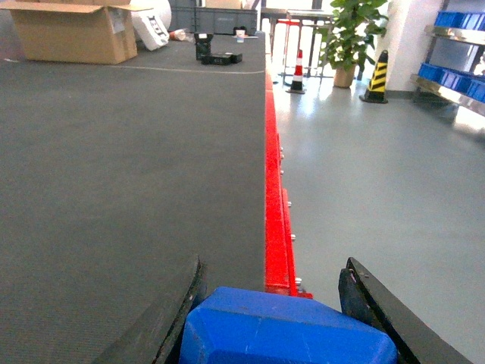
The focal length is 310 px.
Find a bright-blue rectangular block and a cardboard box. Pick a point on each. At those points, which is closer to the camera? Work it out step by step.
Bright-blue rectangular block: at (239, 326), depth ≈ 6.4 cm
Cardboard box: at (107, 37), depth ≈ 139.7 cm
Depths: 6.4 < 139.7
Closer to the camera: bright-blue rectangular block
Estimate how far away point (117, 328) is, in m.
0.32
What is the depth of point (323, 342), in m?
0.06
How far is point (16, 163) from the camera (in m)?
0.61
